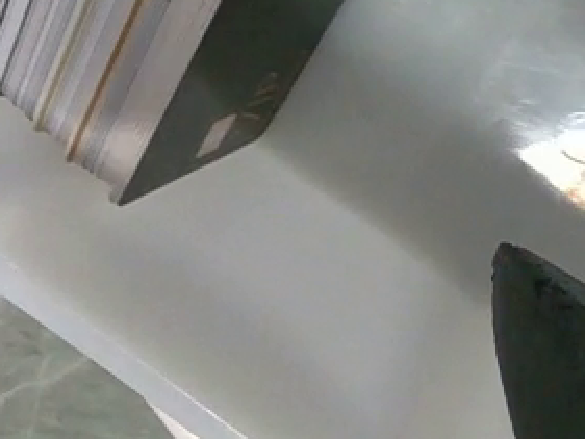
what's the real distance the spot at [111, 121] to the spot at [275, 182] approx. 2.2 inches
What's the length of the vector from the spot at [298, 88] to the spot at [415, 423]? approx. 3.2 inches
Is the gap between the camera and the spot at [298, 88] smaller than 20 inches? yes
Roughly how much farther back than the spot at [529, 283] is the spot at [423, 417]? approx. 2.2 inches
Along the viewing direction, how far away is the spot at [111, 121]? approx. 6.7 inches
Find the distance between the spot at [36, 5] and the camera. approx. 6.5 inches
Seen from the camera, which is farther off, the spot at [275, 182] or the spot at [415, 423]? the spot at [275, 182]
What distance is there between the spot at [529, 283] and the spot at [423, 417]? approx. 2.5 inches
